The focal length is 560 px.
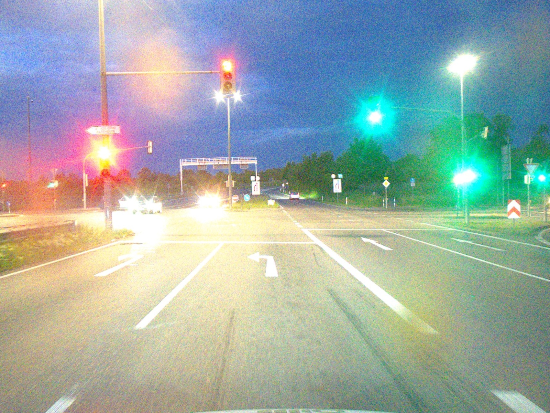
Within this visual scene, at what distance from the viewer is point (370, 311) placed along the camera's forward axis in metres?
7.89

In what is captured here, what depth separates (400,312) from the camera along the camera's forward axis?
7714 millimetres

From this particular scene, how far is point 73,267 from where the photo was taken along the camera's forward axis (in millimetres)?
12640

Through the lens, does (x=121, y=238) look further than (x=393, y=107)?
No

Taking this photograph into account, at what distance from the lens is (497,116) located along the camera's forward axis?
230ft

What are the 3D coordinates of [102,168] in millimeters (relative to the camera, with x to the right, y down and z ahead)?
(-6853, -1432, 22049)

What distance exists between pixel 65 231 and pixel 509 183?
6160 centimetres

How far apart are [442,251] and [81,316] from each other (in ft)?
39.0

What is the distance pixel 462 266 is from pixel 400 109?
726 inches

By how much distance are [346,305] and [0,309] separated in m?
4.97

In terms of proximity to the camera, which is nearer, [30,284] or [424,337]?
[424,337]

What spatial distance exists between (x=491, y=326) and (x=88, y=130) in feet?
61.0

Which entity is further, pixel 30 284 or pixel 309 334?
pixel 30 284

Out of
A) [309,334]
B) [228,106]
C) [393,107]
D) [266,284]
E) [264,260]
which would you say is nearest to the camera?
[309,334]

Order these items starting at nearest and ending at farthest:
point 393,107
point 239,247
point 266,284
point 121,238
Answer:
point 266,284 < point 239,247 < point 121,238 < point 393,107

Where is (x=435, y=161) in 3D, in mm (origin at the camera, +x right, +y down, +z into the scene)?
(20773, -5503, 72108)

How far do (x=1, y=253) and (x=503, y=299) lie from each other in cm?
1001

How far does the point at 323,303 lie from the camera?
27.6ft

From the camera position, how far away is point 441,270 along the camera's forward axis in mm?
12347

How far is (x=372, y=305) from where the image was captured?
825cm

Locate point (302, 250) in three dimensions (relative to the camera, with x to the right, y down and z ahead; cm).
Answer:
(82, 126, 1667)

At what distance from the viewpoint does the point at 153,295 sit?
29.6ft

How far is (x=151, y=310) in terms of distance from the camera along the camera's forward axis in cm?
784
